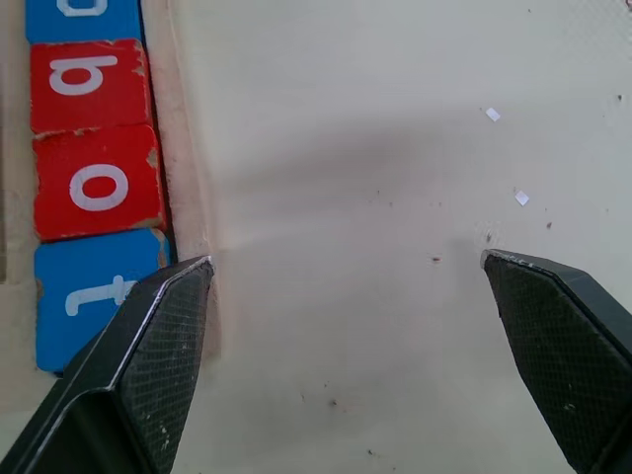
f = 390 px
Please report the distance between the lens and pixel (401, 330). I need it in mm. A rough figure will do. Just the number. 112
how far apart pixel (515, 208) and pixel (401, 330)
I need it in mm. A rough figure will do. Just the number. 60
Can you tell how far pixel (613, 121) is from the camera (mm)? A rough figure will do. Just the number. 152
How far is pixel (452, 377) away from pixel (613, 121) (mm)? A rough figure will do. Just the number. 125
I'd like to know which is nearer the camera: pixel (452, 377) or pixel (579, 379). pixel (579, 379)
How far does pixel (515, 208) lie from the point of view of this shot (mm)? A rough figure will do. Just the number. 132
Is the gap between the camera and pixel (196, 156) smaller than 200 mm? Yes
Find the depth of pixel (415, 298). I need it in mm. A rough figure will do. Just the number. 116
